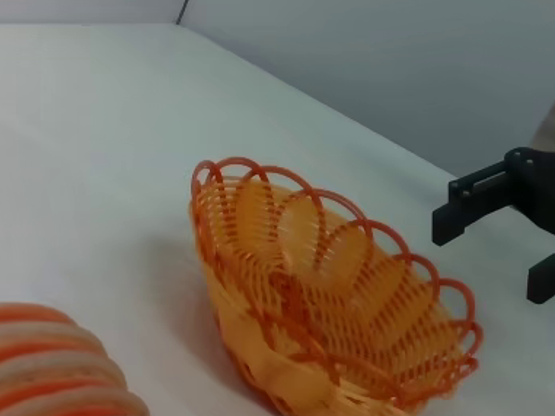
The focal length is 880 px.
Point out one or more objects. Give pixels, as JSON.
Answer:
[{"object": "orange wire basket", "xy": [329, 296]}]

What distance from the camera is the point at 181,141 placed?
63.3cm

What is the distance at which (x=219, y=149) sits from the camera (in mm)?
655

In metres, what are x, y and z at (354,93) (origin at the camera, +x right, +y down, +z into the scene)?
(0.082, -0.122, 0.951)

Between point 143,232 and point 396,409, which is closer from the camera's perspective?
point 396,409

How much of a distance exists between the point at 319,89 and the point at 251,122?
9.12 inches

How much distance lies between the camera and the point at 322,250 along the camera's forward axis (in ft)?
1.519

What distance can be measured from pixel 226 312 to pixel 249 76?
539 millimetres

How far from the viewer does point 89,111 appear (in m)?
0.608

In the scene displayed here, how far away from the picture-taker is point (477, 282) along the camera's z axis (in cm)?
64.1

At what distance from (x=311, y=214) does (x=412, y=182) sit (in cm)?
34.8

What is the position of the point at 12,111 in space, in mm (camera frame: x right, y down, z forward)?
(-163, -60, 550)

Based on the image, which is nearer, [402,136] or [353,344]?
[353,344]

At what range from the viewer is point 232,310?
1.220ft

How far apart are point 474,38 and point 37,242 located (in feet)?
1.982

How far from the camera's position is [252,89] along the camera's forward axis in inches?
33.30

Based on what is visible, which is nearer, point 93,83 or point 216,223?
point 216,223

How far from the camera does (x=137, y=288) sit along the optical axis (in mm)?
424
